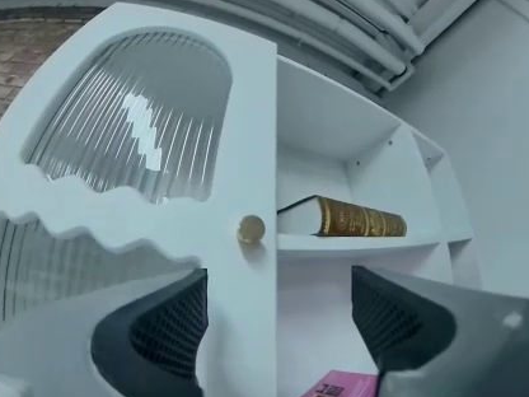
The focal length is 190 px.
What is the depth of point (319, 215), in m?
0.210
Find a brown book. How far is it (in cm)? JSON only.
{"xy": [316, 215], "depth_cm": 21.5}
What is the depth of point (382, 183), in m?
0.519
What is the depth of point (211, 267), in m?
0.131
